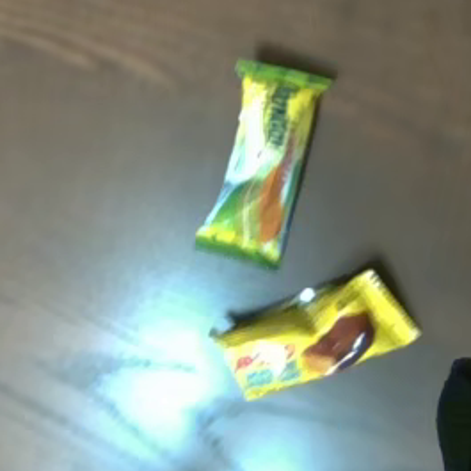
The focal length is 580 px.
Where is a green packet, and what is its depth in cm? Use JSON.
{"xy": [244, 226], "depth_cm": 35.5}
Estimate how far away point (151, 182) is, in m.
0.395
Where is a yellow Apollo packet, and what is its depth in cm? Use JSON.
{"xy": [343, 322], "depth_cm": 34.1}
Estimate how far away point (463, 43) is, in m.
0.340
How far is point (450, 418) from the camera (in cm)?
9.1
